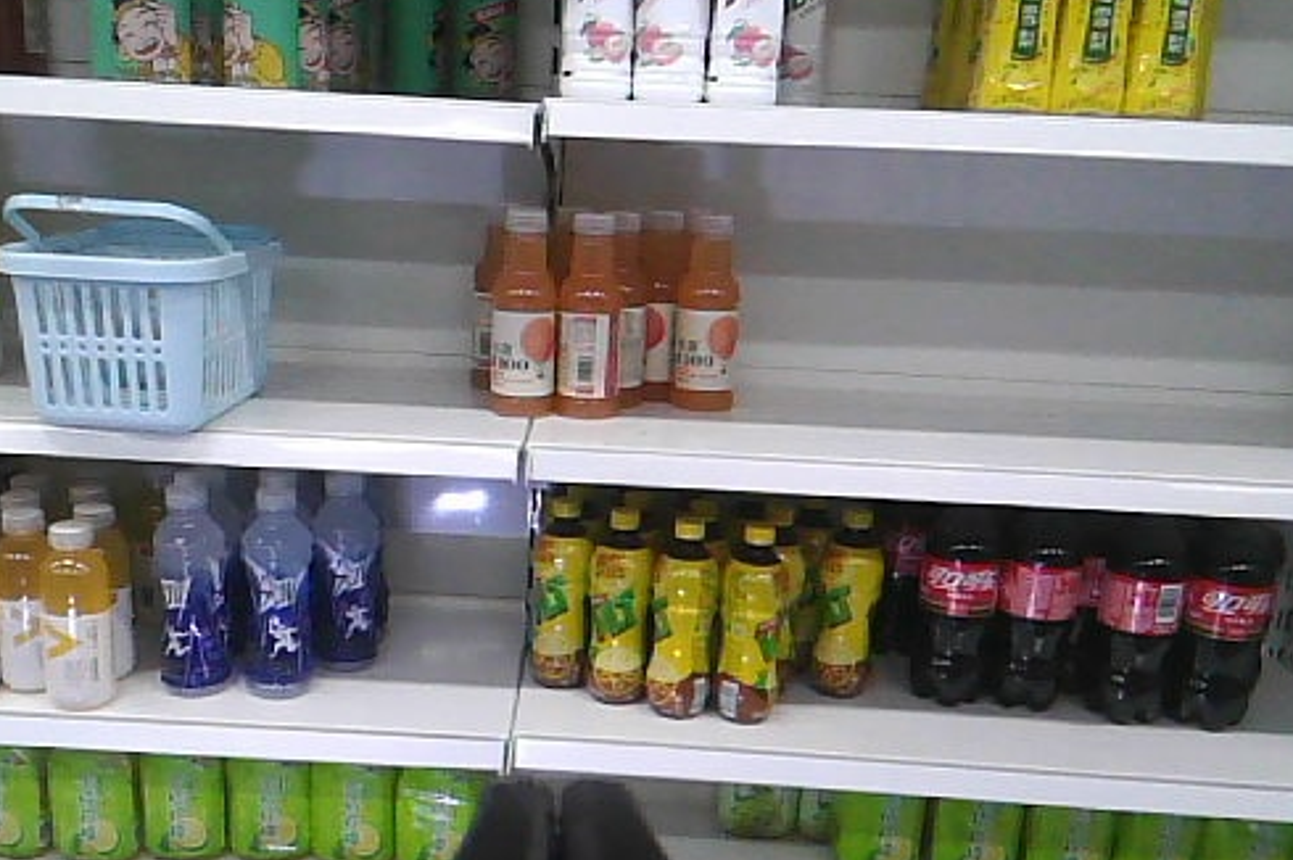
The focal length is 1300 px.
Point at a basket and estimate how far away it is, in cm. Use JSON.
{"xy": [127, 328], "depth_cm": 112.6}
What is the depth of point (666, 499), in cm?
133.1
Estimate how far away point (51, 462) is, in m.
1.46
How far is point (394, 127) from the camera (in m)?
1.09
